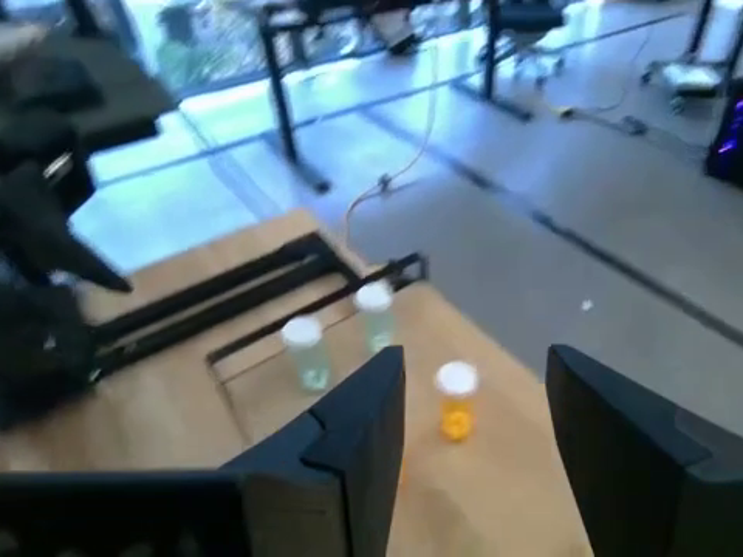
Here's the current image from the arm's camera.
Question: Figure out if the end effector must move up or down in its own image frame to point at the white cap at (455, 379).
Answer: down

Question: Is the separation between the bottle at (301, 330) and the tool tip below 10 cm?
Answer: no

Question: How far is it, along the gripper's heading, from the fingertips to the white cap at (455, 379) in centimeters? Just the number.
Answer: 18.0

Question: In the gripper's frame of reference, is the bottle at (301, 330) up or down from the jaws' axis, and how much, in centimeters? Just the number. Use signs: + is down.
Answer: 10.2

